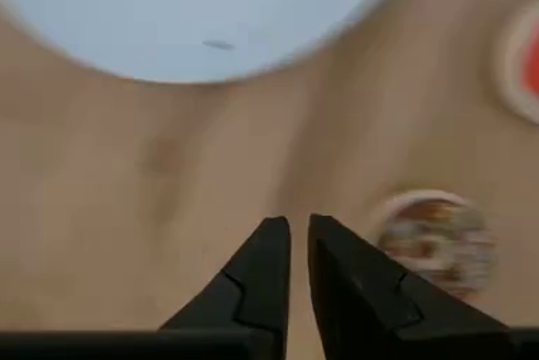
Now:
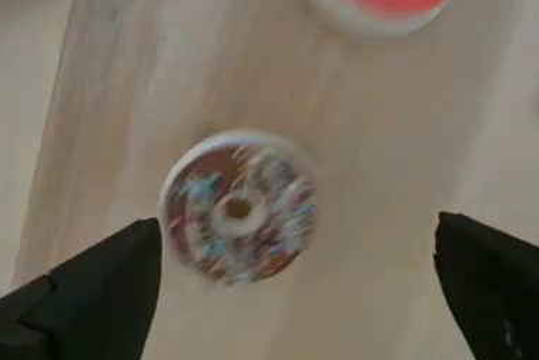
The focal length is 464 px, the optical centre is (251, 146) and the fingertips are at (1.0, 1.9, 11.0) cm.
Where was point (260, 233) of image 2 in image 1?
[446, 270]
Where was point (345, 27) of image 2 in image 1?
[526, 119]
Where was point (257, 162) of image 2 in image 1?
[449, 216]
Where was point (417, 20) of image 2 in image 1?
out of view
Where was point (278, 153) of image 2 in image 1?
[466, 212]
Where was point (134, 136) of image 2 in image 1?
[347, 185]
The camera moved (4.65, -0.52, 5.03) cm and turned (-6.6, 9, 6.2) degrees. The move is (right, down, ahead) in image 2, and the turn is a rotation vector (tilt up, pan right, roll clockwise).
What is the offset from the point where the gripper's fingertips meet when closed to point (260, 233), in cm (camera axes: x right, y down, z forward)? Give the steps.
Same point in image 1: (446, 270)
Lens distortion: small
Corrected for the turn = (446, 270) rotated by (6.6, -9, -6.2) degrees = (370, 193)
Shift in x = 370 - 260 = 110 px
Pixels from centre = 370 - 251 = 119 px
Depth = (focal length · move right - pixels from centre · move ahead) / shift = (464 · 4.65 - 119 · 5.03) / 110 = (2157.6 - 598.57) / 110 = 1559.03 / 110 = 14.2 cm
Right of the camera = (x - centre x) · depth / focal length = (260 - 251) · 14.2 / 464 = 0.3 cm
Down from the camera = (y - centre y) · depth / focal length = (233 - 146) · 14.2 / 464 = 2.7 cm
Offset = (right, down, depth) - fingertips = (0.3, 2.7, 14.2) - (1.0, 1.9, 11.0) = (-0.7, 0.8, 3.2) cm
Between the fingers? no
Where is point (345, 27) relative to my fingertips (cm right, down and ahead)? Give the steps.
Same point in image 1: (526, 119)
Lens distortion: small
Corrected for the turn = (526, 119) rotated by (6.6, -9, -6.2) degrees = (432, 45)
Shift in x = 432 - 345 = 87 px
Pixels from centre = 432 - 251 = 181 px
Depth = (focal length · move right - pixels from centre · move ahead) / shift = (464 · 4.65 - 181 · 5.03) / 87 = (2157.6 - 910.43) / 87 = 1247.17 / 87 = 14.3 cm
Right of the camera = (x - centre x) · depth / focal length = (345 - 251) · 14.3 / 464 = 2.9 cm
Down from the camera = (y - centre y) · depth / focal length = (27 - 146) · 14.3 / 464 = -3.7 cm
Offset = (right, down, depth) - fingertips = (2.9, -3.7, 14.3) - (1.0, 1.9, 11.0) = (1.9, -5.6, 3.3) cm
Between the fingers? no
